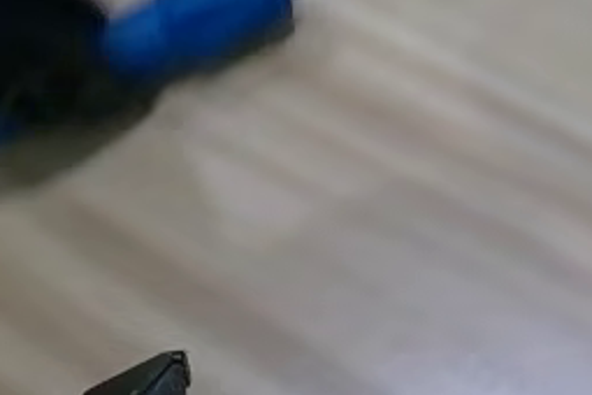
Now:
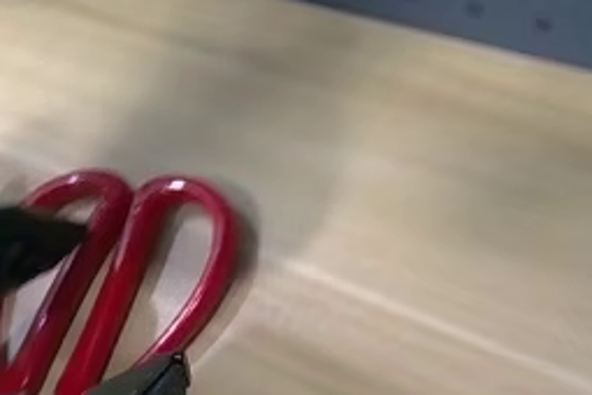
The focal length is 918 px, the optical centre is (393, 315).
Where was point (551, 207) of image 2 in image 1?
out of view
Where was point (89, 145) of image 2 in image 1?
out of view
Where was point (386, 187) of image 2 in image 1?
out of view
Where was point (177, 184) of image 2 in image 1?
out of view
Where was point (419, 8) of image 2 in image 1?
out of view
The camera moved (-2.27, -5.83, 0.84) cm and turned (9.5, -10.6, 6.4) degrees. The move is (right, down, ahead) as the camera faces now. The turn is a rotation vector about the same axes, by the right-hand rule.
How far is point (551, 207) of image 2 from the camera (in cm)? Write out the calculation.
Same point in image 1: out of view, so can't triangulate
Depth by eye ≈ 27.2 cm
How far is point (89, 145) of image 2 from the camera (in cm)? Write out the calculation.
Same point in image 1: out of view, so can't triangulate
Depth by eye ≈ 33.4 cm
